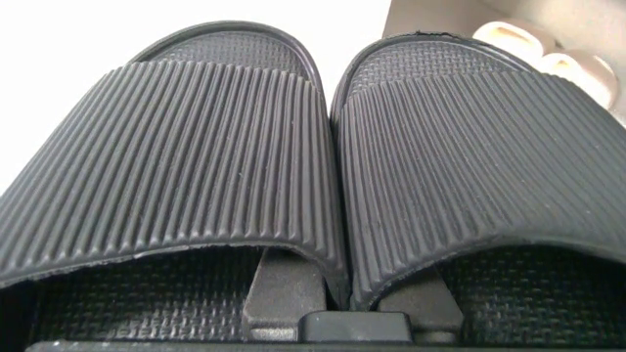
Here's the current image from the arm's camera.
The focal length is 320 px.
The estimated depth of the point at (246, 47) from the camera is 13.9 centimetres.
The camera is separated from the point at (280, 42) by 14.4 centimetres.
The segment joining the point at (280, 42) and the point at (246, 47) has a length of 1.5 centimetres.
